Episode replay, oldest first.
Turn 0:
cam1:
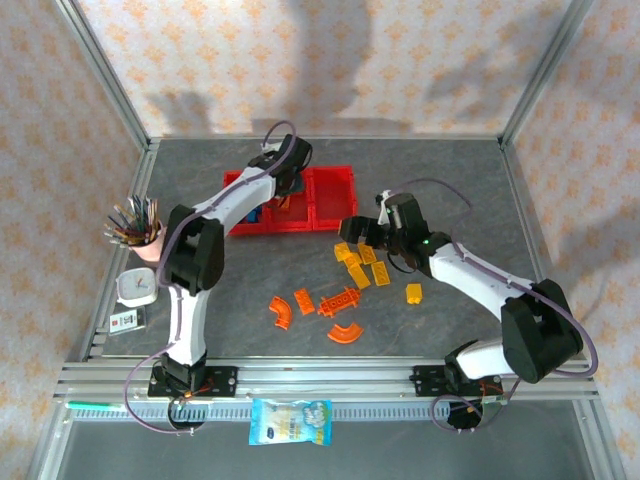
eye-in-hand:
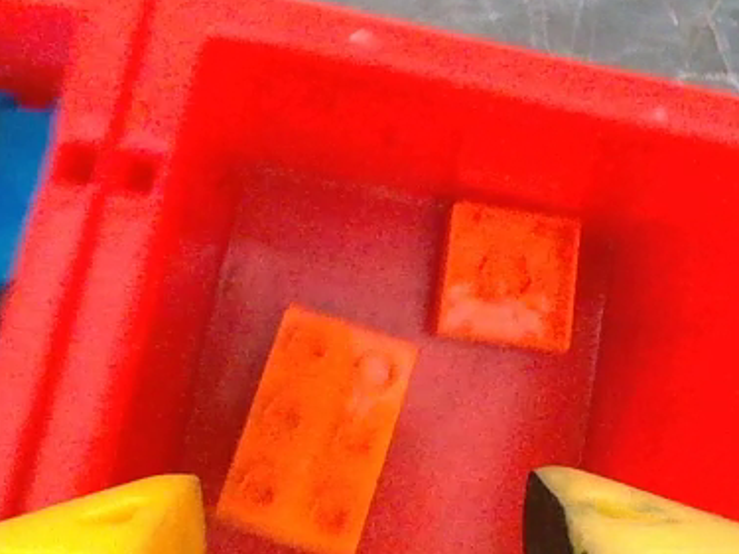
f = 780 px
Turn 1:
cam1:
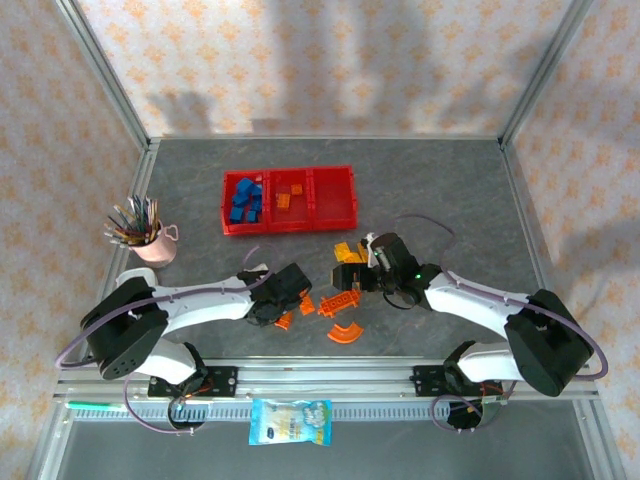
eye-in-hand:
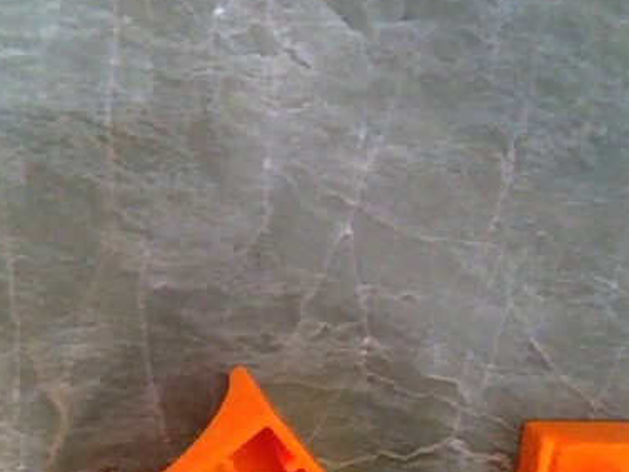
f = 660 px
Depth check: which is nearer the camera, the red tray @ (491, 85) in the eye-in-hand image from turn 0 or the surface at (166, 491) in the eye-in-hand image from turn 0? surface at (166, 491) in the eye-in-hand image from turn 0
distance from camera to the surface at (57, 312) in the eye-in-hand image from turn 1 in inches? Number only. 3.3
